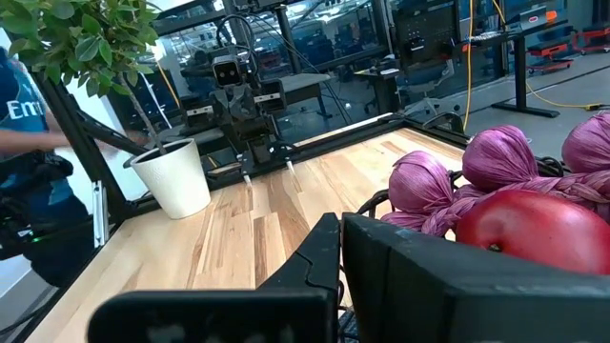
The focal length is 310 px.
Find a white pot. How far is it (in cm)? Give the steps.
Pixel: (170, 172)
Endpoints: (150, 190), (203, 170)
Size in the image = √((203 − 150)² + (190 − 170)²) = 57 px
Physical size ≈ 11.1 cm
Depth = focal length × physical size ÷ size in the image = 310 × 11.1 ÷ 57 = 60.4 cm
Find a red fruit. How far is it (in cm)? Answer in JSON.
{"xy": [526, 224], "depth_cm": 16.3}
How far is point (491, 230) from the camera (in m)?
0.177
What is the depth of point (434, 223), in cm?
21.4
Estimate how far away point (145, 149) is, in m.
0.702
